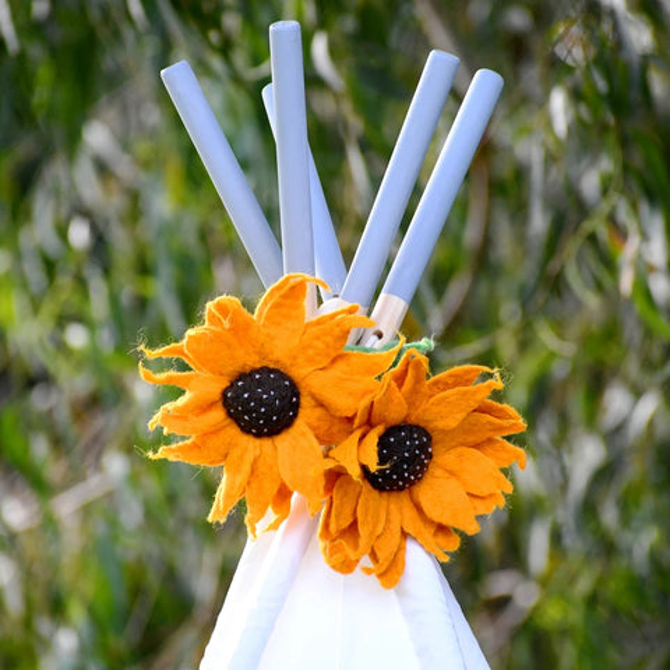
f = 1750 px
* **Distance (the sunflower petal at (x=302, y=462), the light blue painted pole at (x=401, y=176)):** 0.236 meters
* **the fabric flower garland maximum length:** 0.256 meters
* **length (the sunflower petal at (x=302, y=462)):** 0.058 meters
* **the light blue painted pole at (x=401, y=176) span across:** 0.021 meters
